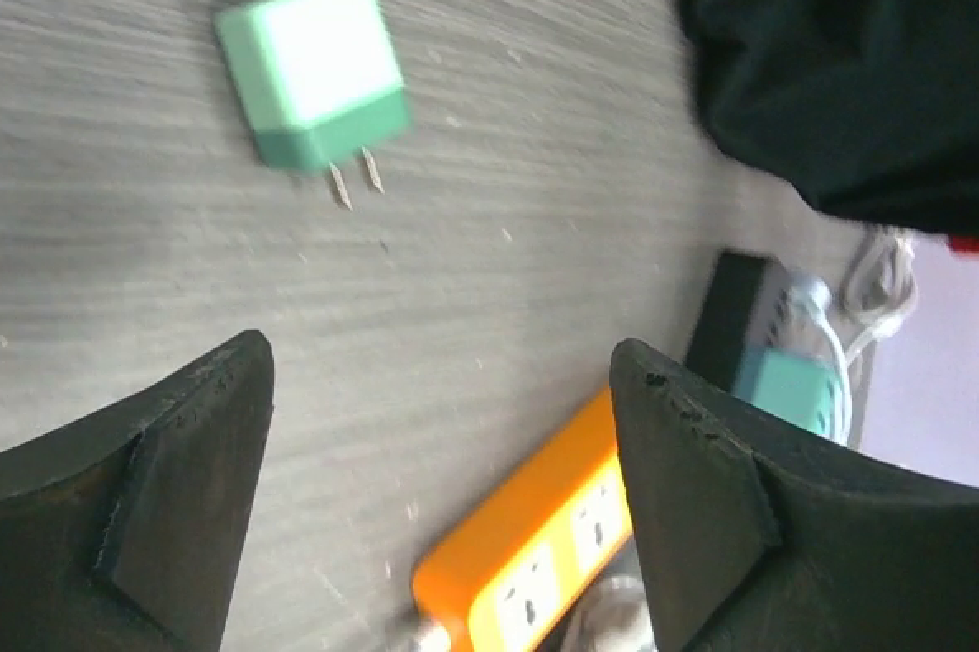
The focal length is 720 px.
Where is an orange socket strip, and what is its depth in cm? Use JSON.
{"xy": [501, 578], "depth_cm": 26.8}
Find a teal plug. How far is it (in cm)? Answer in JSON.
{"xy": [307, 42], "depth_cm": 18.3}
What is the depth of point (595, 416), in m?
0.340
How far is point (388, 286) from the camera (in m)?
0.249
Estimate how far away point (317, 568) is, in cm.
24.4
